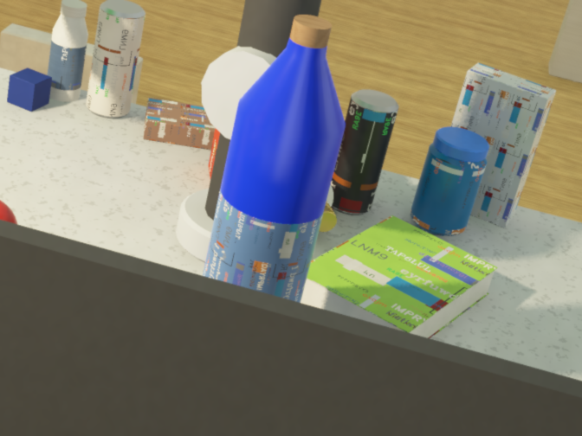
(1) Give the range difference of the box located at <506, 132> relative to the spot at pixel <433, 328>.
Solution: Compared with the spot at pixel <433, 328>, the box located at <506, 132> is farther from the lens by 0.20 meters.
(2) Tell me the distance between the jar located at <449, 181> and the bottle located at <68, 51>.
Solution: The actual distance between the jar located at <449, 181> and the bottle located at <68, 51> is close to 0.48 meters.
(3) Find the real distance, not the image one, between the can located at <115, 58> and the box located at <506, 132>.
Solution: The straight-line distance between the can located at <115, 58> and the box located at <506, 132> is 0.46 meters.
(4) What's the distance to the jar located at <449, 181> from the camera position?
Solution: Seen from the camera, the jar located at <449, 181> lies at a depth of 1.33 meters.
(5) Need the farther of the spot at pixel <9, 43> and the can located at <115, 58> from the camera.
Solution: Measured from the camera, the farther of the spot at pixel <9, 43> and the can located at <115, 58> is the spot at pixel <9, 43>.
(6) Which is closer: the bottle located at <68, 51>, the spot at pixel <221, 175>?
Solution: From the camera's viewpoint, the closer of the bottle located at <68, 51> and the spot at pixel <221, 175> is the spot at pixel <221, 175>.
(7) Could you check which is nearer to the camera, the spot at pixel <493, 93> or the spot at pixel <11, 42>?
Solution: For the spot at pixel <493, 93> versus the spot at pixel <11, 42>, closer to the camera is the spot at pixel <493, 93>.
